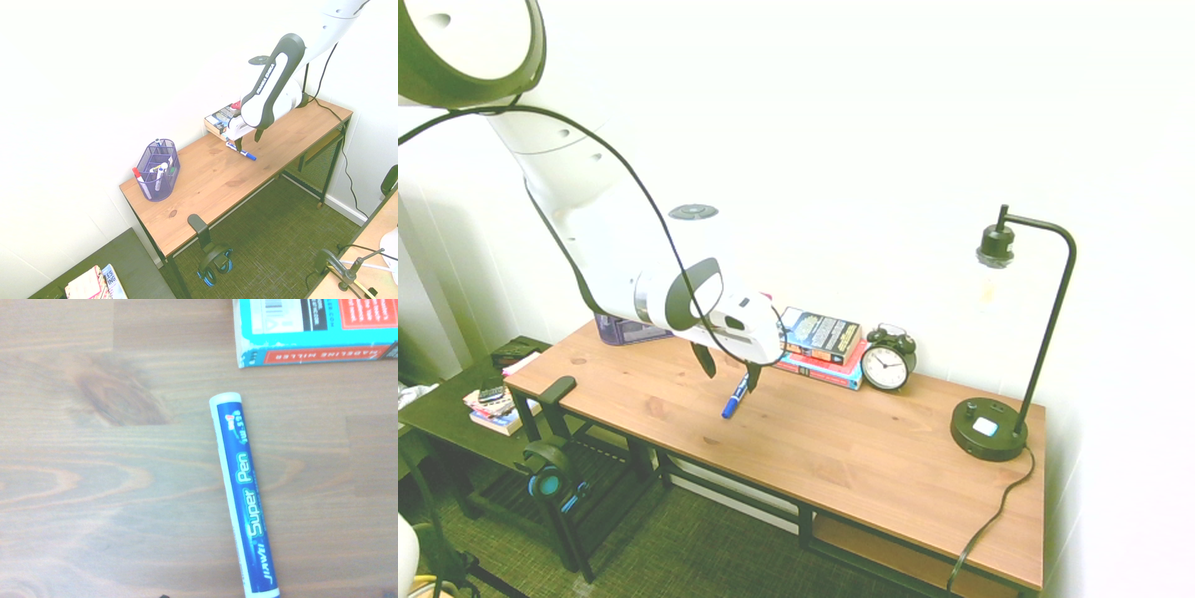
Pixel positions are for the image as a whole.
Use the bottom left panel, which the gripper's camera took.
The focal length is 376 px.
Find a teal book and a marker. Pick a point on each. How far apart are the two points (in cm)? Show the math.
Teal book: at (311, 331), depth: about 19.3 cm
Marker: at (244, 500), depth: about 18.8 cm
Gap in the image plane: about 9.2 cm
Depth gap = 19.3 - 18.8 = 0.5 cm
Straight-line distance = sqrt(gap in the image plane^2 + depth gap^2) = sqrt(9.2^2 + 0.5^2) = 9.2 cm
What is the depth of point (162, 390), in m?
0.21
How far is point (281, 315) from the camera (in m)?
0.19
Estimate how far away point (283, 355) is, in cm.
20.3
